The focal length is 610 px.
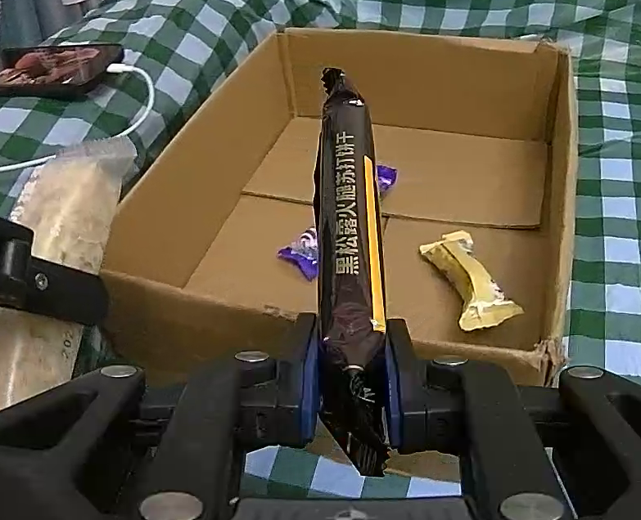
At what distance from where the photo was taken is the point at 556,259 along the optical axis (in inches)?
13.41

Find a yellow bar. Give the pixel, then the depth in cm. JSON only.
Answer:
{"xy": [474, 282], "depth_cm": 38.7}

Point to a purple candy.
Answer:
(306,252)

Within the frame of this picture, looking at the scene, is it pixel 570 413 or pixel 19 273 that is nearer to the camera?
pixel 570 413

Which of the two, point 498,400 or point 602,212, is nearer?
point 498,400

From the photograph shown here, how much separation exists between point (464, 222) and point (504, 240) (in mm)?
38

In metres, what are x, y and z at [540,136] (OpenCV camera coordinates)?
(0.210, -0.115, 0.550)

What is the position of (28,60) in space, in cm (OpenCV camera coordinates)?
(-27.7, -17.9, 50.6)

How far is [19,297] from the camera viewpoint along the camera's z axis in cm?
16.1

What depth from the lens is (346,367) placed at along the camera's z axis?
4.61 inches

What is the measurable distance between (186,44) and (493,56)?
0.982 feet

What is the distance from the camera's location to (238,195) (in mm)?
548

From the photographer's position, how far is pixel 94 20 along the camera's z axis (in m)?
0.579

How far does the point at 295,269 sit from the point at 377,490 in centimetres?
19.1

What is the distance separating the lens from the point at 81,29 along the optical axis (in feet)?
1.844

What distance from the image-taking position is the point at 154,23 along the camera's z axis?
56.4cm

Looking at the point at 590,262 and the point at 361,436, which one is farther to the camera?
the point at 590,262

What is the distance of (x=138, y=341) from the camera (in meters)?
0.374
